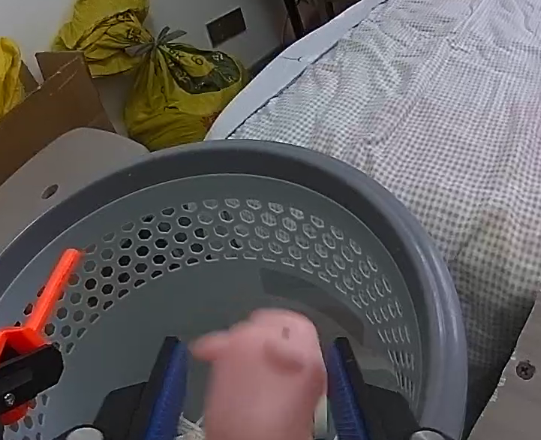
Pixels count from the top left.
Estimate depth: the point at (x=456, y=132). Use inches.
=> Approximately 16.1 in.
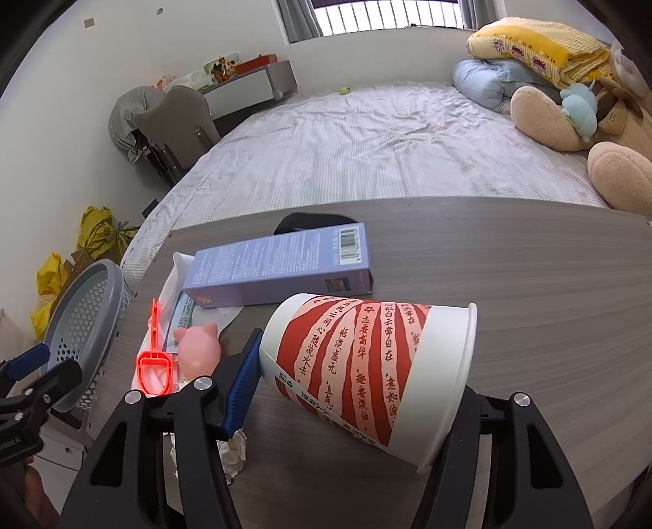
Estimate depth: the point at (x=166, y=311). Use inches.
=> Approximately 7.6 in.
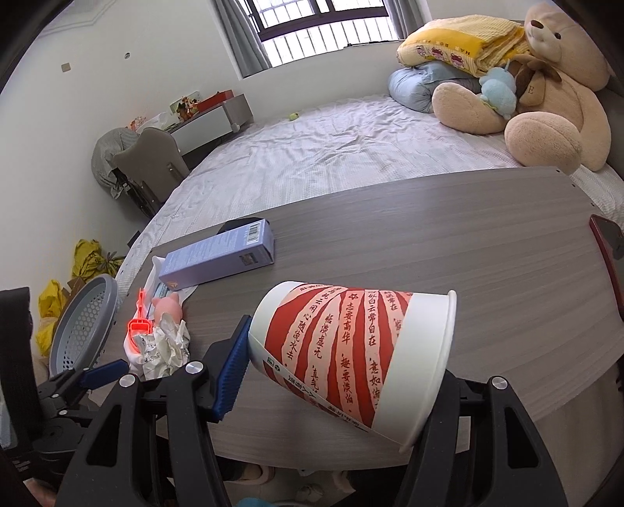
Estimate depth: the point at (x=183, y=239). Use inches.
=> Approximately 14.7 in.
